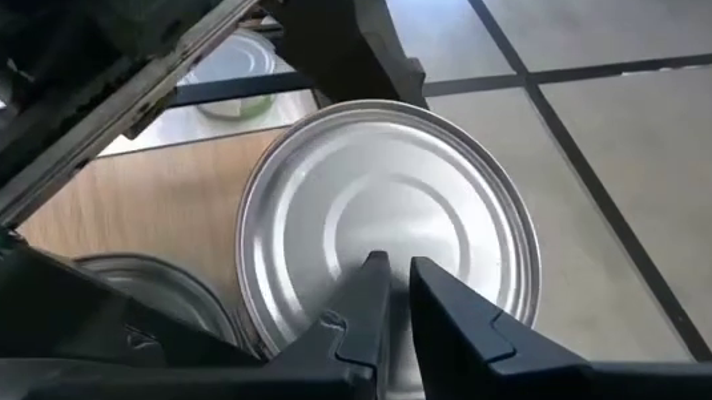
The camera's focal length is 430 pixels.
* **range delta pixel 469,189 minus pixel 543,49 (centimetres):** -166.5
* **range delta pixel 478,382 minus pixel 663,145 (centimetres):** -154.7
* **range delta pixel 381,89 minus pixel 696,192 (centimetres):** -136.9
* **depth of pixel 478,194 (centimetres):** 12.5
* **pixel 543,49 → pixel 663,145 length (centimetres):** 60.0
